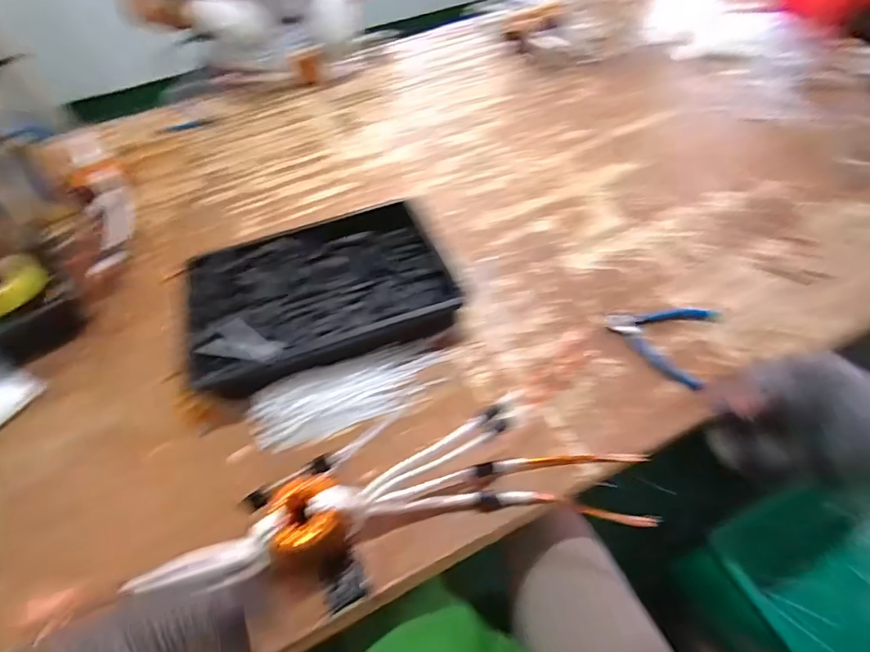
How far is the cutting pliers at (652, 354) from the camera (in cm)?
61.9
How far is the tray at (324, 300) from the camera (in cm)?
68.3
